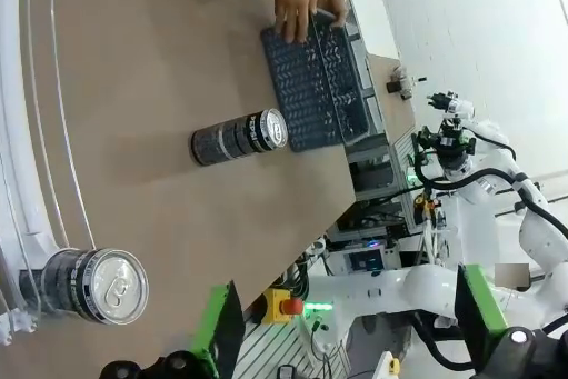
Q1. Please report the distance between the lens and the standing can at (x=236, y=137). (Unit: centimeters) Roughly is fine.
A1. 54

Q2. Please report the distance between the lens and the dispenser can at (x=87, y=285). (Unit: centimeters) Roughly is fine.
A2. 23

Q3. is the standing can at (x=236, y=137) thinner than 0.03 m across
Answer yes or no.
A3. no

